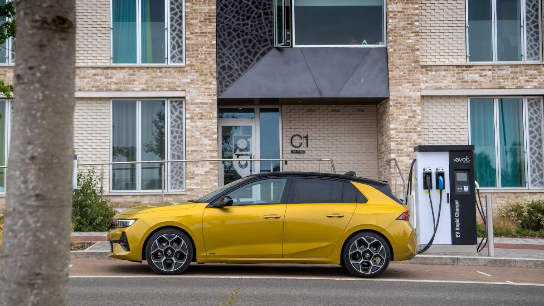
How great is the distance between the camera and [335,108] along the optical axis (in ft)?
61.7

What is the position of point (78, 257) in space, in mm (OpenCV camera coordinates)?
(-3421, 1845, 11242)

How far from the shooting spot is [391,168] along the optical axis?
675 inches

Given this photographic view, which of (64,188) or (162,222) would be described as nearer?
(64,188)

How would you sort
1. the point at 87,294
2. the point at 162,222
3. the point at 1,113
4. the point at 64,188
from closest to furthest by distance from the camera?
the point at 64,188, the point at 87,294, the point at 162,222, the point at 1,113

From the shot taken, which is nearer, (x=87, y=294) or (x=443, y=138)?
(x=87, y=294)

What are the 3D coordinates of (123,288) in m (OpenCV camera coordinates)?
(-1.90, 1.74, 8.15)

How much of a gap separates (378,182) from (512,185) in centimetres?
906

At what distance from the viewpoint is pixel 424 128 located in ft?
58.7

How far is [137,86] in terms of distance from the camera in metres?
17.1

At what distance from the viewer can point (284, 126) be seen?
18688 mm

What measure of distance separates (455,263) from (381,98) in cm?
714

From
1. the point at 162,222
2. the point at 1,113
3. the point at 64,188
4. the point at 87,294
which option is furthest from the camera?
the point at 1,113

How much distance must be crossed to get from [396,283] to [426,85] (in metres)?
9.64

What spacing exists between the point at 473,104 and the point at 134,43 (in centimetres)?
958

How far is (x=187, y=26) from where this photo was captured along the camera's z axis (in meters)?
17.2

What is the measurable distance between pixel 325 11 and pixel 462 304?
11811mm

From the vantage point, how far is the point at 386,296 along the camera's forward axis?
7.91m

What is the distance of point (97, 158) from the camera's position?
17.2 metres

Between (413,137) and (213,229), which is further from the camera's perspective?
(413,137)

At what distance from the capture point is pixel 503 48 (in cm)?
1775

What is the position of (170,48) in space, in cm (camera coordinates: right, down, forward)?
(-277, -285, 1728)

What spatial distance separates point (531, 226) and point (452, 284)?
841 cm
